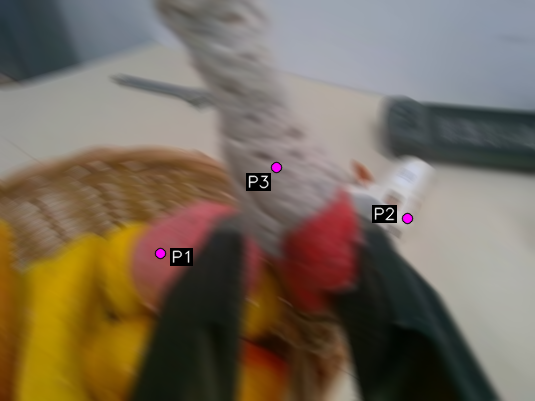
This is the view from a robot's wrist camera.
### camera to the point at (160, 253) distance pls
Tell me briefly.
The scene depth at the point at (160, 253) is 141mm.

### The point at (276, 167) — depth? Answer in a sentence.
The estimated depth of the point at (276, 167) from the camera is 59mm.

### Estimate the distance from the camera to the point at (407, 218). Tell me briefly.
The depth of the point at (407, 218) is 256mm.

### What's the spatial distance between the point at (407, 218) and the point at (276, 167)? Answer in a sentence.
The distance from the point at (407, 218) to the point at (276, 167) is 227mm.

